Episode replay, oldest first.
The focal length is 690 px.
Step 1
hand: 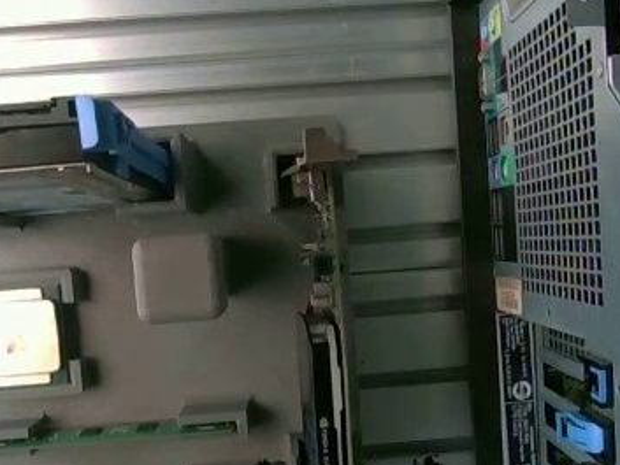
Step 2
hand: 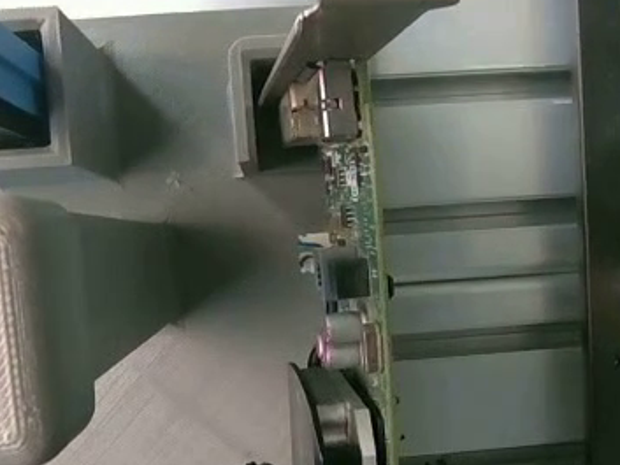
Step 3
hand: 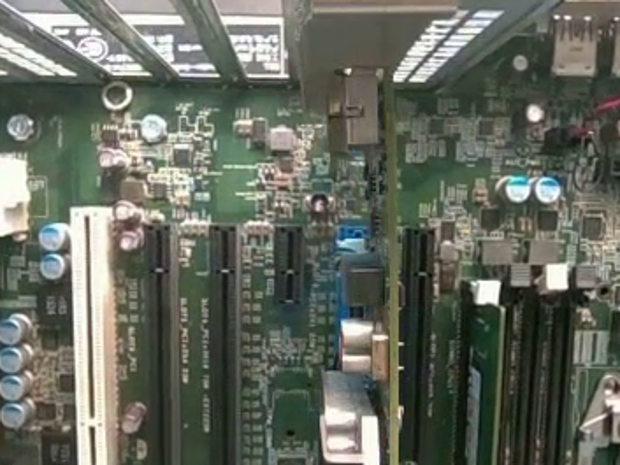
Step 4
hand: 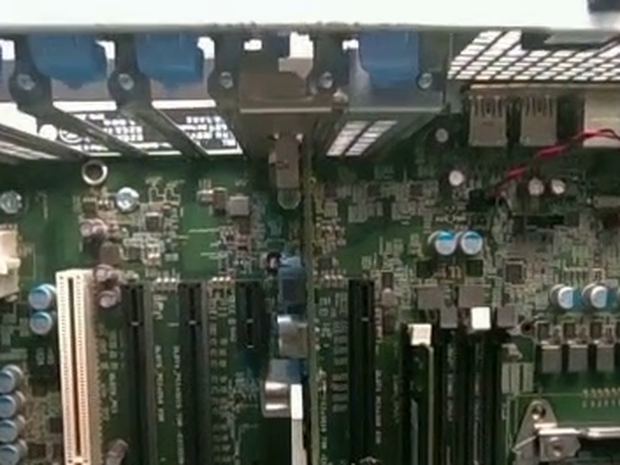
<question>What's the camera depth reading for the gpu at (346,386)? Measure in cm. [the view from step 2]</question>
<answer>14.5cm.</answer>
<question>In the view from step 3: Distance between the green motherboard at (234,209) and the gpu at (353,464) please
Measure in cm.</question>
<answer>11.8cm.</answer>
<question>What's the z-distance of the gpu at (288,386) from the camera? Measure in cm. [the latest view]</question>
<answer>18.8cm.</answer>
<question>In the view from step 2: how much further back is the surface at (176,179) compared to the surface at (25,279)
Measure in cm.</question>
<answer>13.8cm.</answer>
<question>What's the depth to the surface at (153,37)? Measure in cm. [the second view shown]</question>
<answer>20.9cm.</answer>
